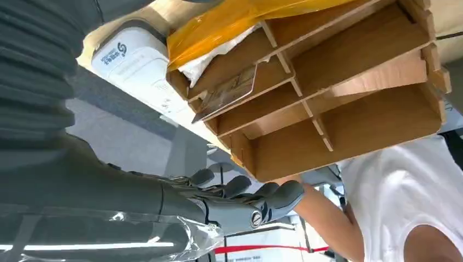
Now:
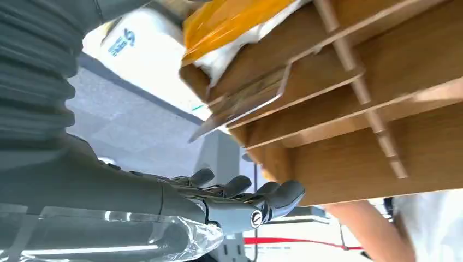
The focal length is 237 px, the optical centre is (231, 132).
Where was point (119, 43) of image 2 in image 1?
[112, 54]
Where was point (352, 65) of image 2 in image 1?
[290, 70]
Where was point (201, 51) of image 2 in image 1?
[184, 59]
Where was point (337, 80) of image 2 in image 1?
[281, 79]
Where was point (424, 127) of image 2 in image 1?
[344, 115]
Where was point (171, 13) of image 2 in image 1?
[156, 31]
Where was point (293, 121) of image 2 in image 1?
[253, 112]
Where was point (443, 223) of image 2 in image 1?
[380, 207]
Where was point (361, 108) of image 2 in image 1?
[297, 99]
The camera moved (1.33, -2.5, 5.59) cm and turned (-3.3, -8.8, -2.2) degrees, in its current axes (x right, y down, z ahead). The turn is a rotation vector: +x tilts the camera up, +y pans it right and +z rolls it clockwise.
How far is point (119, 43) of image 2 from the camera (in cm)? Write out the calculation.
In image 1: (112, 54)
Lens distortion: small
Without the rotation = (112, 54) rotated by (3.3, 8.8, 2.2) degrees = (156, 40)
Shift in x = 156 - 119 = 37 px
Pixels from centre = 156 - 231 = -75 px
Depth = (focal length × move right - pixels from centre × move ahead) / shift = (237 × 1.33 - (-75) × 5.59) / 37 = (315.21 - (-419.25)) / 37 = 734.46 / 37 = 19.9 cm
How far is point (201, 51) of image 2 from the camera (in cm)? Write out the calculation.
In image 1: (184, 59)
Lens distortion: small
Without the rotation = (184, 59) rotated by (3.3, 8.8, 2.2) degrees = (224, 44)
Shift in x = 224 - 201 = 23 px
Pixels from centre = 224 - 231 = -7 px
Depth = (focal length × move right - pixels from centre × move ahead) / shift = (237 × 1.33 - (-7) × 5.59) / 23 = (315.21 - (-39.13)) / 23 = 354.34 / 23 = 15.4 cm
